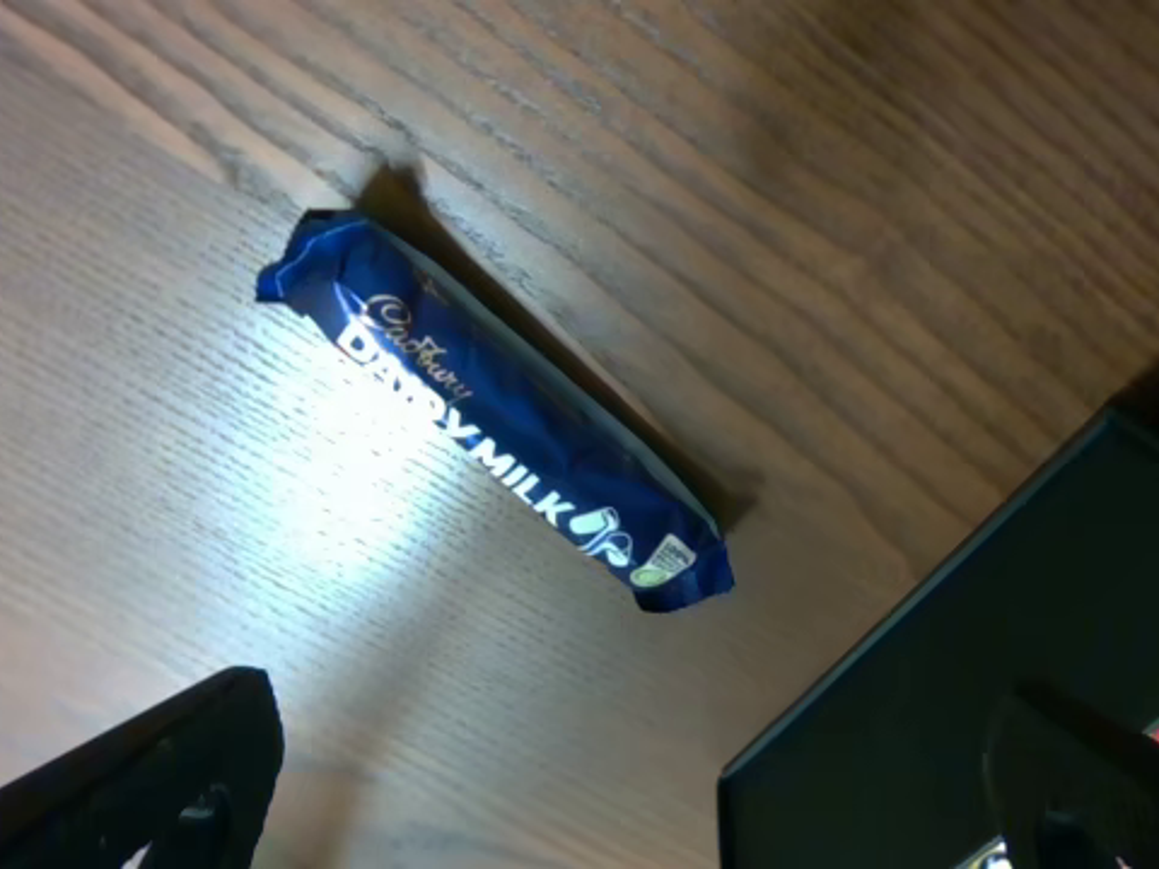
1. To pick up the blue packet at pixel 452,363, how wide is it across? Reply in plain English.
Width-wise, the blue packet at pixel 452,363 comes in at 3.1 cm.
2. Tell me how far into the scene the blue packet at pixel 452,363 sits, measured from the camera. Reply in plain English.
The camera is separated from the blue packet at pixel 452,363 by 19.2 cm.
